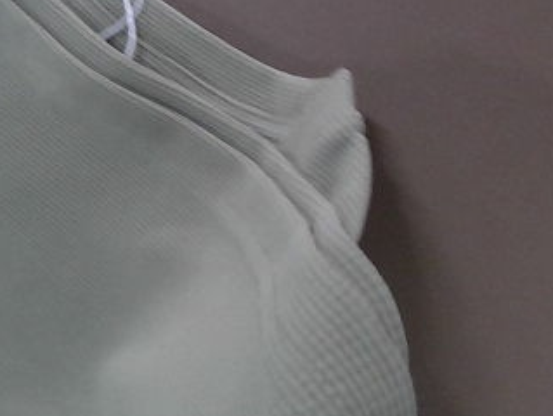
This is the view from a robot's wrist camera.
distance the spot at (65, 47) and the spot at (366, 200)
Use cm. Digits only.
=> 12.2
So how far is the spot at (111, 231) from the spot at (51, 338)? Use cm. Digits only.
=> 4.6
Would the spot at (111, 231) be more than 40 centimeters from the camera in this shot?
=> no
what depth is the spot at (51, 338) at
Use cm. Digits only.
=> 28.9
What's the range from the camera to the spot at (177, 25)? Use cm. Digits only.
=> 28.0
Say the depth of the spot at (366, 200). Use cm. Digits only.
=> 27.0
How far into the scene is the spot at (233, 75), counting from the camera? Use cm. Digits only.
=> 27.8
Estimate depth: the spot at (65, 47). Use cm. Digits only.
=> 28.6
